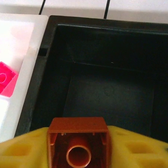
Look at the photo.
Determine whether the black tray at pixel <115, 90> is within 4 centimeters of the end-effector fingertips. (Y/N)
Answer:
N
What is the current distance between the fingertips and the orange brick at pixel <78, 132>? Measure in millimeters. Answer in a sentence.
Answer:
The orange brick at pixel <78, 132> sits 13 millimeters from the gripper's fingertips.
